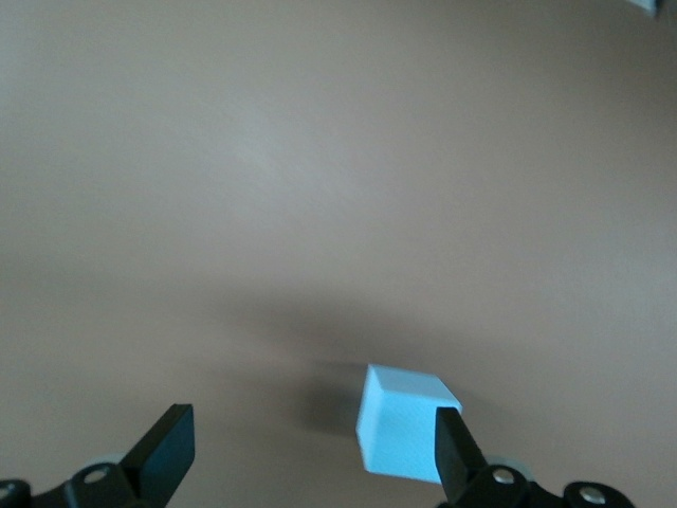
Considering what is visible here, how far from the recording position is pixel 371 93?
336mm

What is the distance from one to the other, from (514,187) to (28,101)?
0.400 metres

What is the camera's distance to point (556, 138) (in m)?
0.349

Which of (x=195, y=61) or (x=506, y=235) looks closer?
(x=195, y=61)

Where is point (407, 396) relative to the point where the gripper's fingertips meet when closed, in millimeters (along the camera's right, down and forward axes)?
(57, 34, 122)

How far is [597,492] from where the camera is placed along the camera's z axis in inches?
3.72

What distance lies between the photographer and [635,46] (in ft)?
1.140

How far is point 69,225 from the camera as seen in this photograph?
1.073ft

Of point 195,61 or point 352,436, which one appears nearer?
point 195,61

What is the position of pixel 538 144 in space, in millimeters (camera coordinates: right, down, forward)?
(168, -97, 348)

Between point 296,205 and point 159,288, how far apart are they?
13.2 centimetres

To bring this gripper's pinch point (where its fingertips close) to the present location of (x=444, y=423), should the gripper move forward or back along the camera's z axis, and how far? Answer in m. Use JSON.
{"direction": "back", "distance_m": 0.029}

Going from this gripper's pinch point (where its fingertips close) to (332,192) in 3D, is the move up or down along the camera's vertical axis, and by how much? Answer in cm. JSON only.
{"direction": "up", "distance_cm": 11.7}

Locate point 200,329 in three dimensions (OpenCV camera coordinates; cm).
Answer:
(-11.7, 5.9, 34.0)

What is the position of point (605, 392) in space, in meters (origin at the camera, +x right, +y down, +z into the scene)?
(0.239, 0.121, 0.368)

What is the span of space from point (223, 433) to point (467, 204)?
284 mm

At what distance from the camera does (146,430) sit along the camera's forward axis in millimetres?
343

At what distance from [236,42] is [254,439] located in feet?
1.078

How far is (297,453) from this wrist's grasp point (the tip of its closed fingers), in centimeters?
21.8

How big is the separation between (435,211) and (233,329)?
0.196 metres

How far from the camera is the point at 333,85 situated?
33.3 centimetres

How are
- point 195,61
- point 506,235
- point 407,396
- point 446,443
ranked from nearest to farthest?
point 446,443
point 407,396
point 195,61
point 506,235

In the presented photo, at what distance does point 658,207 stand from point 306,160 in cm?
31.2

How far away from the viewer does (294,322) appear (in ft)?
1.130

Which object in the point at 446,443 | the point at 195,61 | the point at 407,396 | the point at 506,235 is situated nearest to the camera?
the point at 446,443

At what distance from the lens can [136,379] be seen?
0.339 meters

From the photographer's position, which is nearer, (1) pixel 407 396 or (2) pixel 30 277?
(1) pixel 407 396
